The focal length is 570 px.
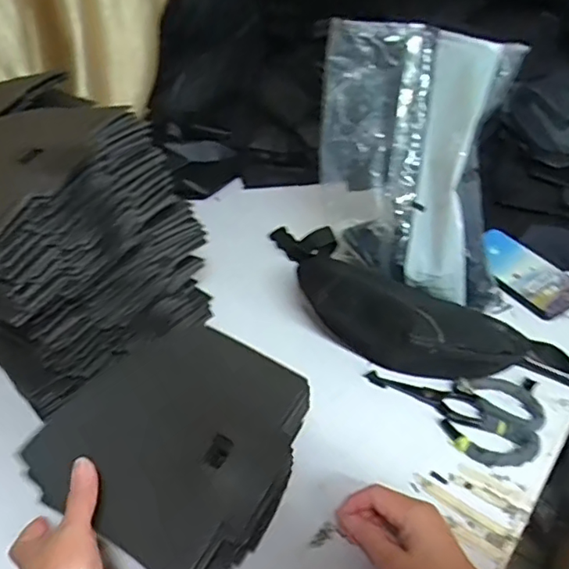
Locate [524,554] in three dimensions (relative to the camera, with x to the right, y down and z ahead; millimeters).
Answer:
(503, 565, 1191)

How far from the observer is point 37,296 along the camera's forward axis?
1.717 feet

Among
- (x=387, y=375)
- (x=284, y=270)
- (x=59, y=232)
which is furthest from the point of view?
(x=284, y=270)

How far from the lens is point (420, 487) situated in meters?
0.562

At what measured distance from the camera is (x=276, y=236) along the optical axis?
87.0cm

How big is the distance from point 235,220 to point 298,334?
286mm

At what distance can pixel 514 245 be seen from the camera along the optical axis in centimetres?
77.8

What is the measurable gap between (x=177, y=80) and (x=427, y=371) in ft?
2.474

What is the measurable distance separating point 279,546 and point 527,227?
0.567 meters

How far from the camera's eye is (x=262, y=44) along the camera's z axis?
1053mm

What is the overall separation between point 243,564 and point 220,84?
833 mm

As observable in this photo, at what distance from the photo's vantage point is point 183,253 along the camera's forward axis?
26.68 inches

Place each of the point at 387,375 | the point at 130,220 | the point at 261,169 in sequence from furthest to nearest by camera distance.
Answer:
the point at 261,169 → the point at 387,375 → the point at 130,220

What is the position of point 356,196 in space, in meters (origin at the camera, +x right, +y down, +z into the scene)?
(0.093, -0.113, 0.728)

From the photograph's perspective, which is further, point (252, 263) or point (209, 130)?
point (209, 130)

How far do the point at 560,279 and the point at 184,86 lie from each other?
748 millimetres

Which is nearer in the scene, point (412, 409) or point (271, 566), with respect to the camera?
point (271, 566)

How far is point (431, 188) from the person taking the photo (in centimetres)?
65.8

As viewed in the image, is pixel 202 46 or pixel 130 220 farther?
pixel 202 46

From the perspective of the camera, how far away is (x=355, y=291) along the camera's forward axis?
2.093 ft

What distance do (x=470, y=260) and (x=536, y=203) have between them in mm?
279

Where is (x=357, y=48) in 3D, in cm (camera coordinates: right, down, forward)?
(8.5, -27.5, 66.5)

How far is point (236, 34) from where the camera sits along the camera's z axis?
1064 millimetres
